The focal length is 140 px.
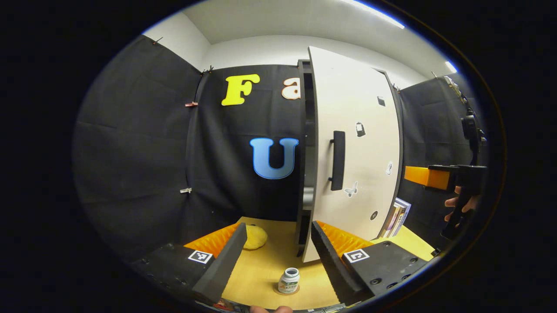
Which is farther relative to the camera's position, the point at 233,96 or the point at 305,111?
the point at 233,96

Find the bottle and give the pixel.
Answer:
[289, 280]

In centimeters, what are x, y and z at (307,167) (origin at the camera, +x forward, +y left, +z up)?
(43.9, -9.9, -3.7)

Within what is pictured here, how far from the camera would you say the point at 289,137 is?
3.058 ft

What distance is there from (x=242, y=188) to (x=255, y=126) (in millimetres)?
506

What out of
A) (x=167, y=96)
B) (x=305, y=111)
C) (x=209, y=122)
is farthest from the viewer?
(x=209, y=122)

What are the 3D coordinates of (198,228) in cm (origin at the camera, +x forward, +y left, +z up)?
(87.8, 65.6, -66.6)

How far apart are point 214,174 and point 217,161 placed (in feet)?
0.376

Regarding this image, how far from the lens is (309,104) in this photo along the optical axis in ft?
1.441

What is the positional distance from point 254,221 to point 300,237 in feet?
1.669

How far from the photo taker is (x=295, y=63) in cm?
93.6

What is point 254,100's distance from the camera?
0.938m

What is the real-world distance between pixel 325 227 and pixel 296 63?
4.246 feet

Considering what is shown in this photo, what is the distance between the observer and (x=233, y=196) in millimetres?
947

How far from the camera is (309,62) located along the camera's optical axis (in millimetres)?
437

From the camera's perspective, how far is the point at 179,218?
2.412ft

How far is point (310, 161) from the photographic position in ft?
1.437

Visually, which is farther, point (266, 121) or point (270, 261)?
point (266, 121)
